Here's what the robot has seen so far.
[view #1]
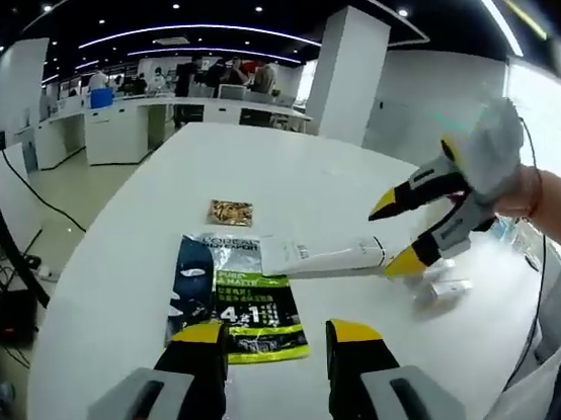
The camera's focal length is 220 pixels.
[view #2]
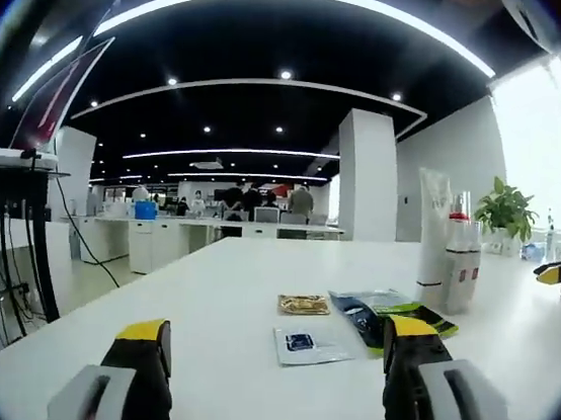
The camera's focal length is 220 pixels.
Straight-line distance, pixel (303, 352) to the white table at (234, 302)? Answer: 131 mm or so.
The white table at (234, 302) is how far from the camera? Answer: Roughly 252 mm from the viewpoint.
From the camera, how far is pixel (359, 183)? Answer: 2517 mm or so.
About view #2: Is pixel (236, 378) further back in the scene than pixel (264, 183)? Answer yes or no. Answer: No.
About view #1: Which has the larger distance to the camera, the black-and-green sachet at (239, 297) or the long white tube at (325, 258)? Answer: The long white tube, it's more distant.
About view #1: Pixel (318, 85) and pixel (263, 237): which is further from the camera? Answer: That's pixel (318, 85).
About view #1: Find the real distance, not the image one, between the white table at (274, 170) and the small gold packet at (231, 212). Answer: About 211 mm, straight-line.
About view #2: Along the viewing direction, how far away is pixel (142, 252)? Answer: Roughly 2195 mm from the viewpoint.
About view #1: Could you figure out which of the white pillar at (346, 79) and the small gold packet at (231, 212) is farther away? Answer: The white pillar is further.
